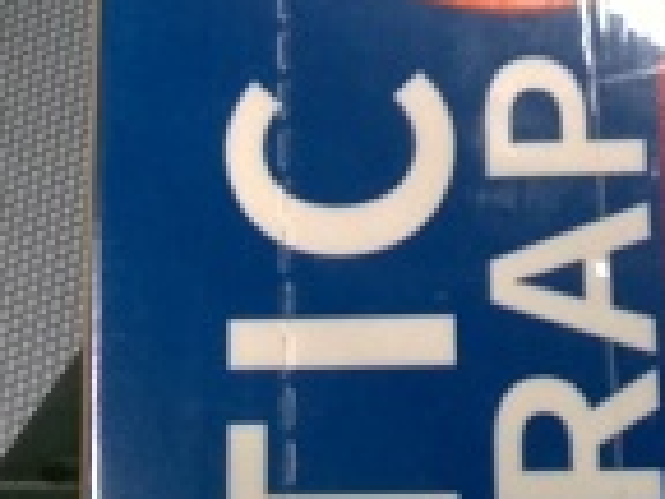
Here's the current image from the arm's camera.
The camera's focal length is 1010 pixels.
**How far away does the spot at (639,99) sit from the point where this was shot?**
About 6.8 cm.

**Say how far the spot at (85,154) is from the spot at (6,371).**
I'd say 6.3 cm.

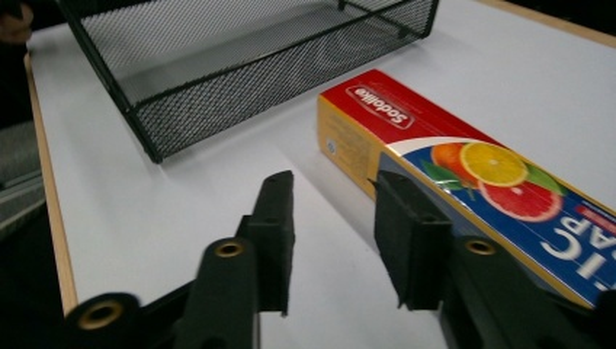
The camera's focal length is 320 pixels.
**How far away does the spot at (363,111) sit from the point where this was shot?**
About 20.0 cm.

**Say how far the spot at (295,67) is from the spot at (114,53).**
I'd say 24.7 cm.

